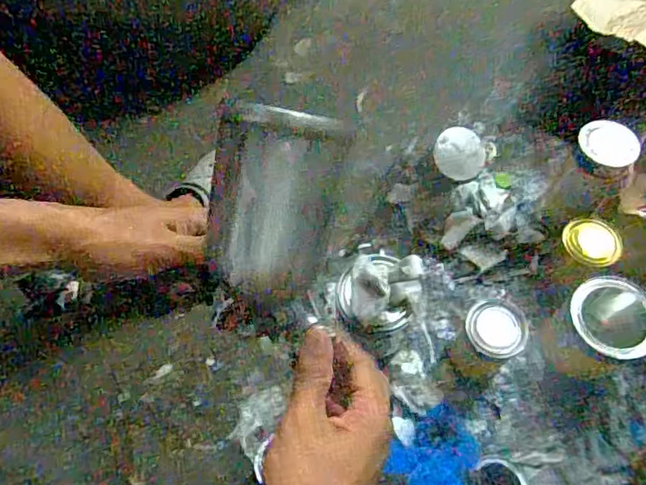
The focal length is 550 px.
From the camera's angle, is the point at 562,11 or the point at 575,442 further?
the point at 562,11

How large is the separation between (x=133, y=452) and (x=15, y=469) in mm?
141

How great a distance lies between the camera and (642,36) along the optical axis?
0.82 meters

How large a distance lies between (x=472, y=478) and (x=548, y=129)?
0.57 m

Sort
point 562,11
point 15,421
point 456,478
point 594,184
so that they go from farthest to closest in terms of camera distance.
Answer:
point 562,11, point 594,184, point 15,421, point 456,478

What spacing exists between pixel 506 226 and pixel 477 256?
6.3 centimetres

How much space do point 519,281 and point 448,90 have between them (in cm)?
38.1

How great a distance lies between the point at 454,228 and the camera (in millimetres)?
833

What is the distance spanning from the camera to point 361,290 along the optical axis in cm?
67.3

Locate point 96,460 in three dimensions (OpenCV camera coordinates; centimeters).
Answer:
(-29.8, 28.5, 71.9)

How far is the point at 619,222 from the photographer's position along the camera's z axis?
2.437ft

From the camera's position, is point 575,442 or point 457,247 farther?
point 457,247

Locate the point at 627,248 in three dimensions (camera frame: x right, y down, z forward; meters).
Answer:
(0.412, 0.008, 0.741)

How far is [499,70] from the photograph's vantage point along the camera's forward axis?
0.94 m

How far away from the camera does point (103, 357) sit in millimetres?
764

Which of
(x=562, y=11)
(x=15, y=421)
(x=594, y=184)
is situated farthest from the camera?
(x=562, y=11)

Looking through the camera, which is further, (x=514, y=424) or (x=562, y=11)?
(x=562, y=11)

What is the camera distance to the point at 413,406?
0.74 metres

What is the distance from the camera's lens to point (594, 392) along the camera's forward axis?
75.0 centimetres

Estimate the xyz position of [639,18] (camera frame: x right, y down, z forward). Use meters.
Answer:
(0.480, -0.340, 0.831)

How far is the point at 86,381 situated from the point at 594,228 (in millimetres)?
708

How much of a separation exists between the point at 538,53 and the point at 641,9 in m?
0.15

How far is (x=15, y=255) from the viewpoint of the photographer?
368 millimetres
